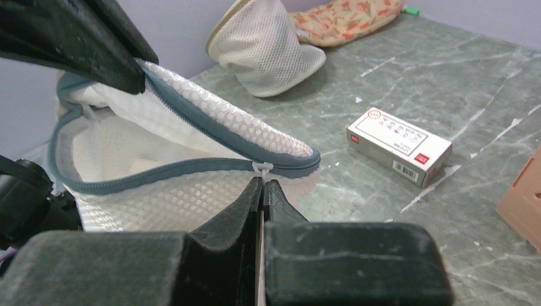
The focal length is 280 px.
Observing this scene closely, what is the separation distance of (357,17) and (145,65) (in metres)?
0.574

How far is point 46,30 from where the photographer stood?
100 millimetres

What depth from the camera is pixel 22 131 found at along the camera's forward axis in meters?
0.554

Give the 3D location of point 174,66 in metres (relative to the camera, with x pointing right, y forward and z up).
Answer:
(-0.210, 0.614, 0.190)

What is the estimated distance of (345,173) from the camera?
365 millimetres

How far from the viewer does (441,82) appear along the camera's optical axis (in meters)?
0.433

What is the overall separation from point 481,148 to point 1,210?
546mm

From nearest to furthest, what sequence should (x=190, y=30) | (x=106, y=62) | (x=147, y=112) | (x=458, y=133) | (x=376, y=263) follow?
(x=376, y=263)
(x=106, y=62)
(x=147, y=112)
(x=458, y=133)
(x=190, y=30)

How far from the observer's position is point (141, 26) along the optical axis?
542 millimetres

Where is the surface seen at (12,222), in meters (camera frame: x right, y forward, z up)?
(-0.273, 0.300, -0.073)

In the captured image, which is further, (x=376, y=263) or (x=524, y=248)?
(x=524, y=248)

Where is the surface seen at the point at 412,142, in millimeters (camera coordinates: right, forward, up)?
(169, 330, 13)

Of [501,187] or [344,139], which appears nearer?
[501,187]

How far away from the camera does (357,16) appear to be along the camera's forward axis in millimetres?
575

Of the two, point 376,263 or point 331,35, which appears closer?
point 376,263

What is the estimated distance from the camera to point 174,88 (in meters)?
0.116

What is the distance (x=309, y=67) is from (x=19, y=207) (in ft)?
1.386

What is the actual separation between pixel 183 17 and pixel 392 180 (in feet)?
1.656

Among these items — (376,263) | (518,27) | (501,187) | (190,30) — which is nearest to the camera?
(376,263)

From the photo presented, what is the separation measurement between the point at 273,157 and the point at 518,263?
272 mm

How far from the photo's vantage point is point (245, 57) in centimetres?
45.6

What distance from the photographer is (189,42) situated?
60.2 cm

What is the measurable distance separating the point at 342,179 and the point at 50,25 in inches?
12.67
